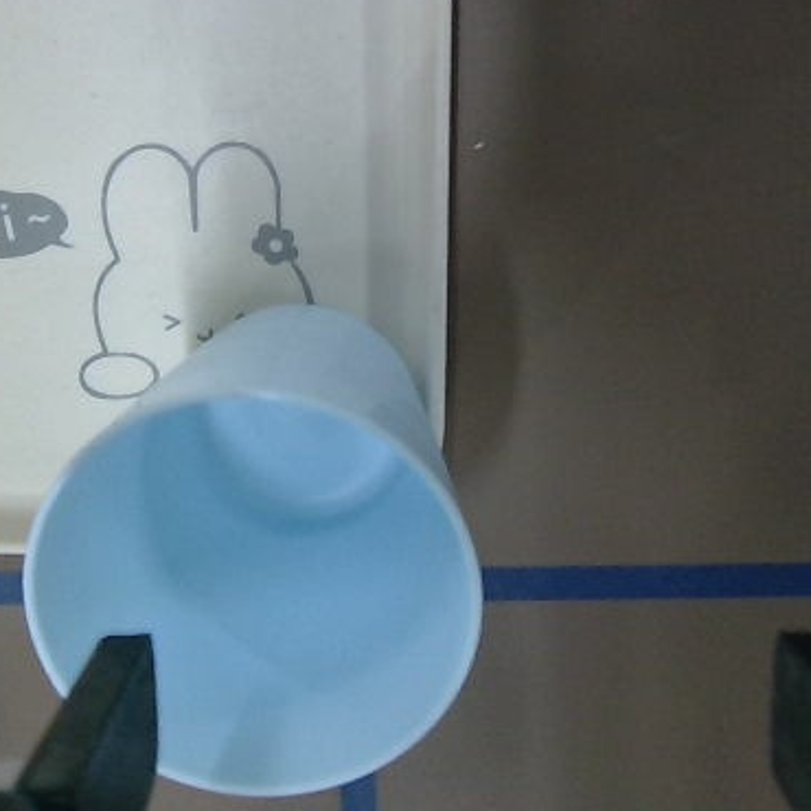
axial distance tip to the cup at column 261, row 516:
8.9cm
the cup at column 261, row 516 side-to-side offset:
Left: 4.6cm
